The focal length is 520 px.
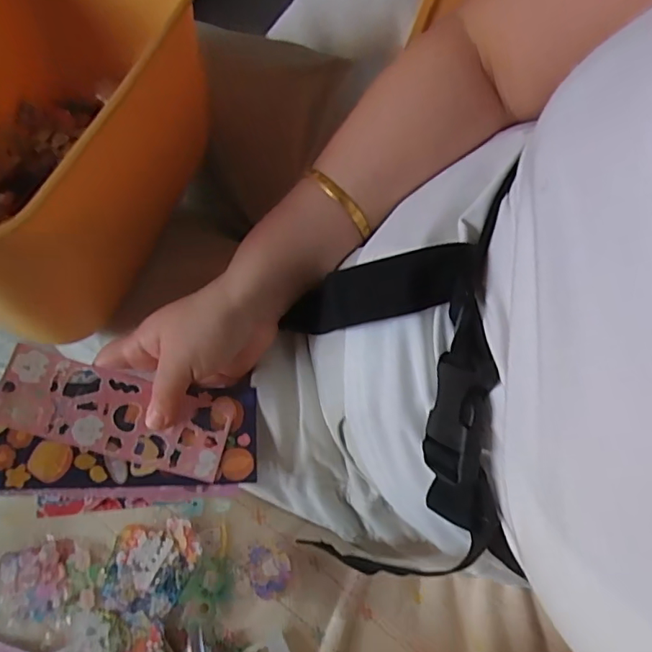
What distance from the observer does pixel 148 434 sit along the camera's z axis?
0.339m

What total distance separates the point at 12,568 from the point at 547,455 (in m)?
0.394

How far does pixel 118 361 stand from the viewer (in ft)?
1.123

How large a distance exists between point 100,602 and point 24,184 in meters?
0.320

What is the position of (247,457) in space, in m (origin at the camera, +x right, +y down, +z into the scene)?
(-0.053, 0.088, 0.348)

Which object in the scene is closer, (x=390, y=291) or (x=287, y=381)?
(x=390, y=291)

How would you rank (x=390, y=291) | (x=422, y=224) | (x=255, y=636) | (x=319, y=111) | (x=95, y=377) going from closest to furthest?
(x=390, y=291)
(x=422, y=224)
(x=95, y=377)
(x=255, y=636)
(x=319, y=111)

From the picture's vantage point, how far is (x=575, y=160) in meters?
0.202

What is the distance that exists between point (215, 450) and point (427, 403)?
0.153 m

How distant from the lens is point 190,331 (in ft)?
1.030

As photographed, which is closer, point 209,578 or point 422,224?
point 422,224

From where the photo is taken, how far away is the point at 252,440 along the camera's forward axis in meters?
0.353

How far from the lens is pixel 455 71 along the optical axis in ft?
1.036

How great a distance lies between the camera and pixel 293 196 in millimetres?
330

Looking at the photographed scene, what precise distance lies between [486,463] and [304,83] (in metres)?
0.339

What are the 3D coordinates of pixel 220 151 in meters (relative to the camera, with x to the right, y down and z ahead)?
(-0.091, -0.149, 0.449)

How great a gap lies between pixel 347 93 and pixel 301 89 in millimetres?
38

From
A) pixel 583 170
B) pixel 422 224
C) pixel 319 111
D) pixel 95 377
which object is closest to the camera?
pixel 583 170

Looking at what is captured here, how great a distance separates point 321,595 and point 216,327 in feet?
0.768

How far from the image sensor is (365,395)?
0.294 m

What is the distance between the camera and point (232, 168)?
45.7 cm

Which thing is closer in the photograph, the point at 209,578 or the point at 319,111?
the point at 209,578

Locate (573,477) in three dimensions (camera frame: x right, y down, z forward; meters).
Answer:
(0.086, 0.053, 0.183)
